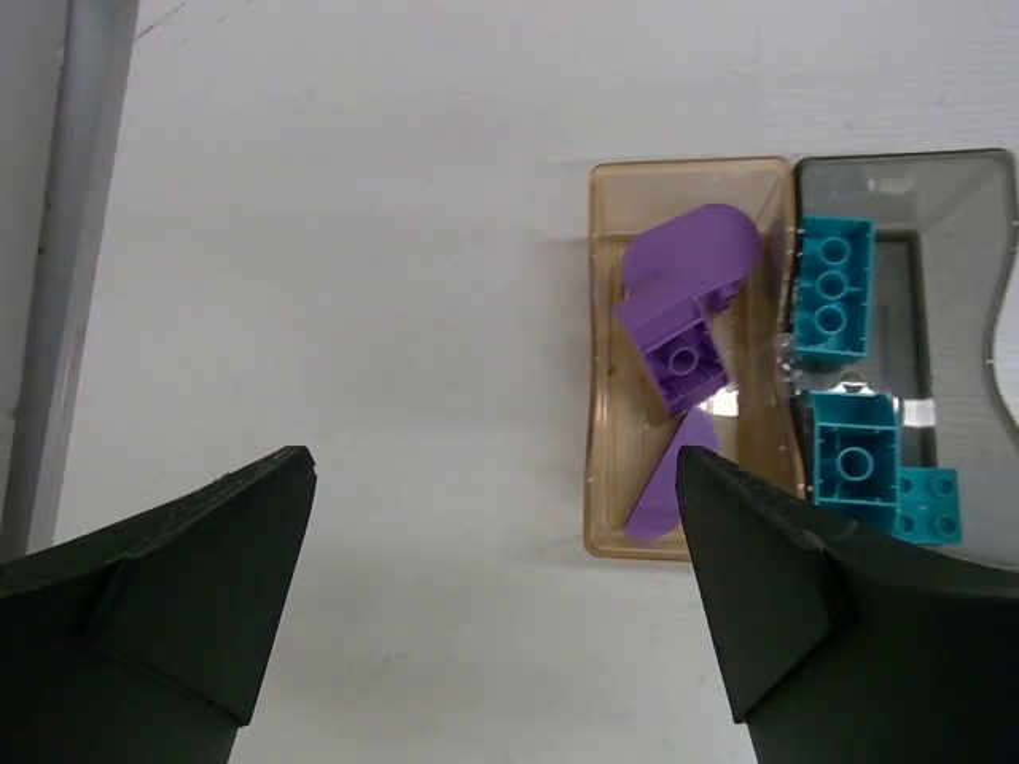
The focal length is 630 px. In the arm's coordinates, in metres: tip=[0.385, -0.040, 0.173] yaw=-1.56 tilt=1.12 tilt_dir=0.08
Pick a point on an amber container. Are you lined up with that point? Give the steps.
Amber container: at (602, 398)
Where the gripper would land if lowered vertically: (554, 495)
Gap right in the image ≈ 0.025 m
Gap up in the image ≈ 0.046 m
Image right, in the arm's axes = (cos(yaw), sin(yaw)) = (cos(-1.56), sin(-1.56)) = (0.011, -1.000)
Image up, in the arm's axes = (-sin(yaw), cos(yaw)) = (1.000, 0.011)
Move = gap right × image right + gap up × image up = 0.025 × (0.011, -1.000) + 0.046 × (1.000, 0.011) = (0.046, -0.024) m
Target = tip + move = (0.385, -0.040) + (0.046, -0.024) = (0.431, -0.064) m
Length of the move = √(0.046² + (-0.024)²) = 0.052 m
Lined up (within 0.02 m)? 0.052 ≥ 0.02, so no
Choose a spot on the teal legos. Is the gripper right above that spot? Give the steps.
Teal legos: at (836, 284)
Where the gripper would land if lowered vertically: (554, 495)
Gap right in the image ≈ 0.129 m
Gap up in the image ≈ 0.087 m
Image right, in the arm's axes = (cos(yaw), sin(yaw)) = (cos(-1.56), sin(-1.56)) = (0.011, -1.000)
Image up, in the arm's axes = (-sin(yaw), cos(yaw)) = (1.000, 0.011)
Move = gap right × image right + gap up × image up = 0.129 × (0.011, -1.000) + 0.087 × (1.000, 0.011) = (0.088, -0.128) m
Target = tip + move = (0.385, -0.040) + (0.088, -0.128) = (0.473, -0.168) m
Length of the move = √(0.088² + (-0.128)²) = 0.155 m
Lined up (within 0.02 m)? 0.155 ≥ 0.02, so no
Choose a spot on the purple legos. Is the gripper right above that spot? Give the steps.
Purple legos: at (685, 303)
Where the gripper would land if lowered vertically: (554, 495)
Gap right in the image ≈ 0.063 m
Gap up in the image ≈ 0.076 m
Image right, in the arm's axes = (cos(yaw), sin(yaw)) = (cos(-1.56), sin(-1.56)) = (0.011, -1.000)
Image up, in the arm's axes = (-sin(yaw), cos(yaw)) = (1.000, 0.011)
Move = gap right × image right + gap up × image up = 0.063 × (0.011, -1.000) + 0.076 × (1.000, 0.011) = (0.077, -0.062) m
Target = tip + move = (0.385, -0.040) + (0.077, -0.062) = (0.462, -0.102) m
Length of the move = √(0.077² + (-0.062)²) = 0.099 m
Lined up (within 0.02 m)? 0.099 ≥ 0.02, so no
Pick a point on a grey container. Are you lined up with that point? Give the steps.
Grey container: at (956, 174)
Where the gripper would land if lowered vertically: (554, 495)
Gap right in the image ≈ 0.199 m
Gap up in the image ≈ 0.148 m
Image right, in the arm's axes = (cos(yaw), sin(yaw)) = (cos(-1.56), sin(-1.56)) = (0.011, -1.000)
Image up, in the arm's axes = (-sin(yaw), cos(yaw)) = (1.000, 0.011)
Move = gap right × image right + gap up × image up = 0.199 × (0.011, -1.000) + 0.148 × (1.000, 0.011) = (0.150, -0.197) m
Target = tip + move = (0.385, -0.040) + (0.150, -0.197) = (0.535, -0.237) m
Length of the move = √(0.150² + (-0.197)²) = 0.248 m
Lined up (within 0.02 m)? 0.248 ≥ 0.02, so no
